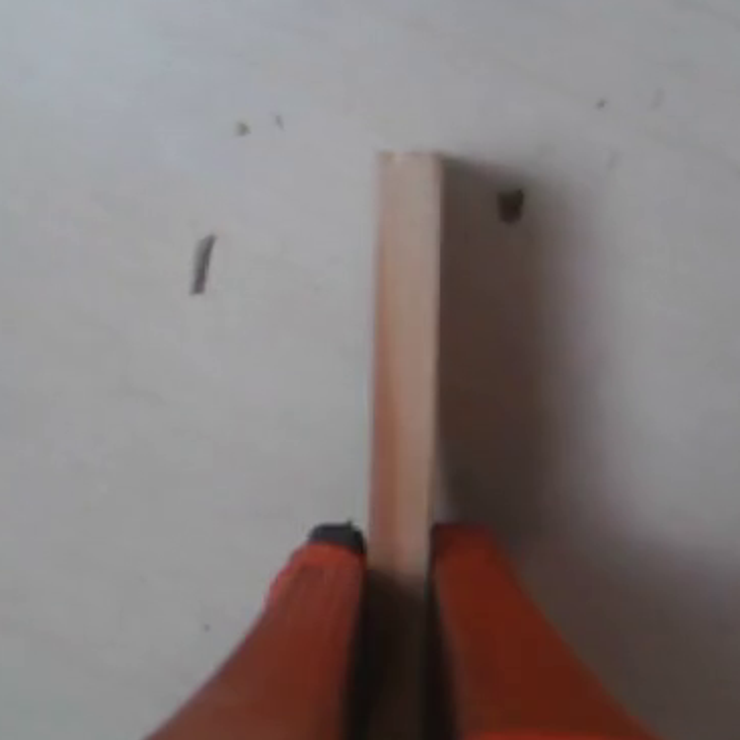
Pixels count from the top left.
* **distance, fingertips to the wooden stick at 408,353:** 3.5 centimeters
